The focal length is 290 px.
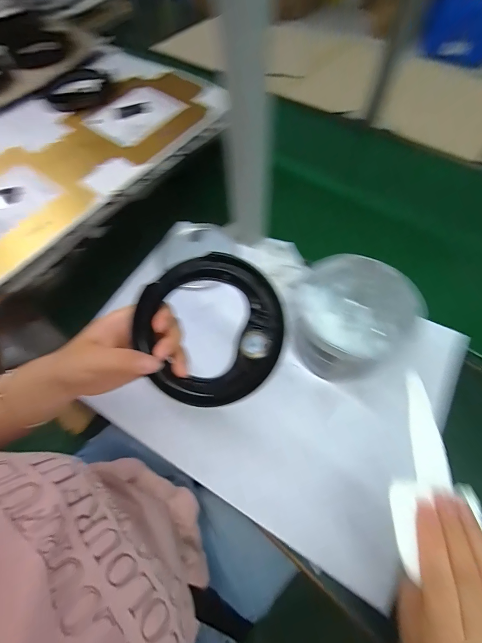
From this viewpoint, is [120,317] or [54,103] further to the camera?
[54,103]

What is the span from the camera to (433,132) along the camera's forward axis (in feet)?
1.984

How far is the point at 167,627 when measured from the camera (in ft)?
0.685

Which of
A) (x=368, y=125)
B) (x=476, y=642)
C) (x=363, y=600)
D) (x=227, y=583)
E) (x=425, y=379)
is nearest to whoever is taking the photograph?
(x=476, y=642)

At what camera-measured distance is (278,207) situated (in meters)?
0.611

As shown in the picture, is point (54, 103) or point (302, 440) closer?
point (302, 440)

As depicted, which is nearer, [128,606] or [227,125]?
[128,606]

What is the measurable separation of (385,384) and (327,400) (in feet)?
0.245

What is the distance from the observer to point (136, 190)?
44.2cm

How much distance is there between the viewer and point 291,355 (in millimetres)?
388

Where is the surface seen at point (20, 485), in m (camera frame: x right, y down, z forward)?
(-0.165, 0.122, 0.223)

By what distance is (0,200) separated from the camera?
399mm

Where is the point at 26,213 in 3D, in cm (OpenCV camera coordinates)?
(-28.3, -14.5, 38.1)

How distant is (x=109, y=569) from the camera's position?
0.709ft

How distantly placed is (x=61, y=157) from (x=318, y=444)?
0.550 metres

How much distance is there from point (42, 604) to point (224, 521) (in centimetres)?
35.5

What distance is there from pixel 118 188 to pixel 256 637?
122.7 cm

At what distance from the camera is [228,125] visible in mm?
491

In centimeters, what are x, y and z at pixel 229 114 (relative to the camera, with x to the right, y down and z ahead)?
(-1.9, -35.0, 47.7)

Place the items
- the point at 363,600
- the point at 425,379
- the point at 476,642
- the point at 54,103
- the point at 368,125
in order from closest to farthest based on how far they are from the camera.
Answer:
the point at 476,642 → the point at 363,600 → the point at 425,379 → the point at 54,103 → the point at 368,125

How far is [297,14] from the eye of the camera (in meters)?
1.958

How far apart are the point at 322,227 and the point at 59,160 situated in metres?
0.486

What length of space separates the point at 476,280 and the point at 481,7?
222.1 cm
